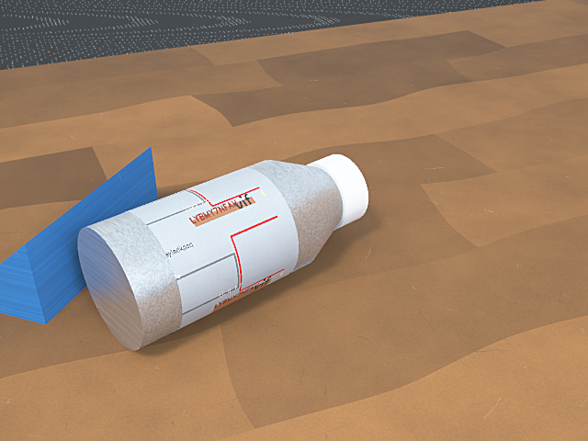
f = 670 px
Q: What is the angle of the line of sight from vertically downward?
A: 59°
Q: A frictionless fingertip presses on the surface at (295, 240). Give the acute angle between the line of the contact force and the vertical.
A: 81°
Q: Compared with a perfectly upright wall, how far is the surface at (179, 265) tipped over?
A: 31°
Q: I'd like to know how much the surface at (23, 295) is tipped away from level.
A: 90°
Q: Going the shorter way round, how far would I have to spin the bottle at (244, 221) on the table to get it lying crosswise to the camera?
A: 40°
